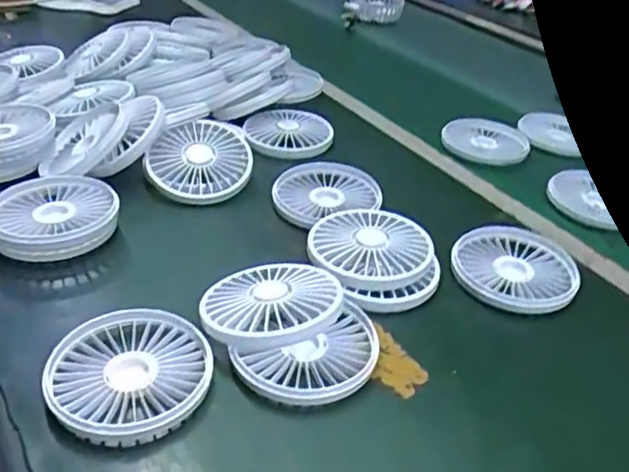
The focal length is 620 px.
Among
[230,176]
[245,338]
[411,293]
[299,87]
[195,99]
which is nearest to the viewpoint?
[245,338]

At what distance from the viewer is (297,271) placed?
0.411 metres

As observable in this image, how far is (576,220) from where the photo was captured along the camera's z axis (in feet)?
1.793

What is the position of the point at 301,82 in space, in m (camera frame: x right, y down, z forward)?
(-0.015, -0.175, 0.708)

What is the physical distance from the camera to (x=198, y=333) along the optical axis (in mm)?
375

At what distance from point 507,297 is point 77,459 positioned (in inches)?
11.30

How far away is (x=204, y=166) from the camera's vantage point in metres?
0.533

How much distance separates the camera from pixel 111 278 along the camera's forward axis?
0.442 meters

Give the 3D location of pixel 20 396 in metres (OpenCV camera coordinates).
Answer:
(-0.158, 0.086, 0.334)

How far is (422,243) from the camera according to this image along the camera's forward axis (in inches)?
17.74

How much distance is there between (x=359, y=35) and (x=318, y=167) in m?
0.570

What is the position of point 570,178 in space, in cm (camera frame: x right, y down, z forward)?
(24.5, -5.5, 59.7)

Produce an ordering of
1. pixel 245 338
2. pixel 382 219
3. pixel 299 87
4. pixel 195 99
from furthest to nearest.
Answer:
pixel 299 87 → pixel 195 99 → pixel 382 219 → pixel 245 338

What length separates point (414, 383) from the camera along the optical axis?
0.371m

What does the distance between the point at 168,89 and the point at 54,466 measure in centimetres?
38.1

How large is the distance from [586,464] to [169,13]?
818mm

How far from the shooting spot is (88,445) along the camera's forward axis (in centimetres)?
32.1

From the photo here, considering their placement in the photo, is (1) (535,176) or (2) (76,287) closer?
(2) (76,287)

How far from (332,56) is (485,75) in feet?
0.845

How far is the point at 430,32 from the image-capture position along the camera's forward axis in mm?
1058

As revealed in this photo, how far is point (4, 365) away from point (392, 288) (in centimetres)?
24.0

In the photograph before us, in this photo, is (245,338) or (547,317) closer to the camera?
(245,338)
